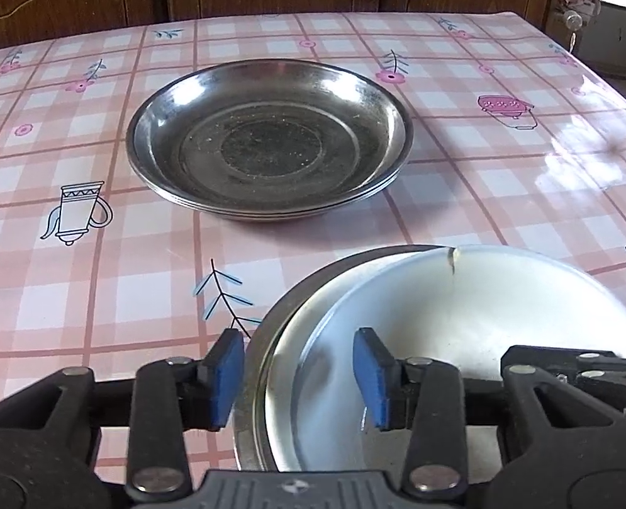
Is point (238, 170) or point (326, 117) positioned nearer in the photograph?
point (238, 170)

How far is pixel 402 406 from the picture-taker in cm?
10.0

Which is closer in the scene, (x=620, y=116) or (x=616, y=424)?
(x=616, y=424)

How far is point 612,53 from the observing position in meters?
1.58

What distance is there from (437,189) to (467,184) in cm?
2.7

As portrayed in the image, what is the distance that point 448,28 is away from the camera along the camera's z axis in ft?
1.89

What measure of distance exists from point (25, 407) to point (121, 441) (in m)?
0.14

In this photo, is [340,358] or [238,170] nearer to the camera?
[340,358]

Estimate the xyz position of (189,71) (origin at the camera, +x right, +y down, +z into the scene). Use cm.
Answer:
(-12.8, -18.8, 44.7)

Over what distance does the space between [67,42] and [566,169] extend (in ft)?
1.96

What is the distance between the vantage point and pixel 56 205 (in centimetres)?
30.5

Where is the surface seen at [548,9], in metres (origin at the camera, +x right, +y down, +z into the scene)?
(0.490, -0.493, 0.778)

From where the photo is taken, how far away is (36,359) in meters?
0.22

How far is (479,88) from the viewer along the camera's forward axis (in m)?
0.46

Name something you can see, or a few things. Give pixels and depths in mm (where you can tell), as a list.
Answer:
- white bowl [478,313]: 164 mm
- steel bowl [251,381]

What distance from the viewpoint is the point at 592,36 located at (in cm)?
151.1

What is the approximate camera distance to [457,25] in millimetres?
584
